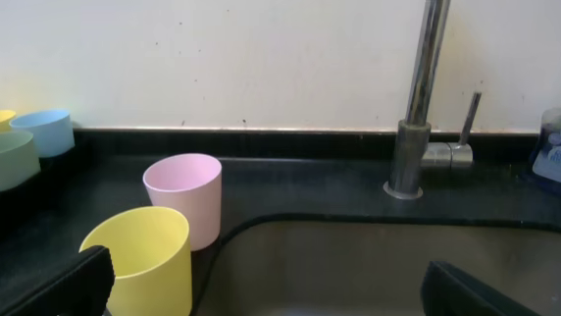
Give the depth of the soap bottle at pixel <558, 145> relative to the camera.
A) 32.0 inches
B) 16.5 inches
B

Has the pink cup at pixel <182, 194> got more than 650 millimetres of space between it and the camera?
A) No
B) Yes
A

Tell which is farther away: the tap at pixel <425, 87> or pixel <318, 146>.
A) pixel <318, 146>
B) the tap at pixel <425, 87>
A

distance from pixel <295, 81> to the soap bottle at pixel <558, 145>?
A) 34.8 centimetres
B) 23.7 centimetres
A

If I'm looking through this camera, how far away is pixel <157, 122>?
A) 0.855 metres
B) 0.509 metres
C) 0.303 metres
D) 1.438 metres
B

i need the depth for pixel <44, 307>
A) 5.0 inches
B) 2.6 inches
B

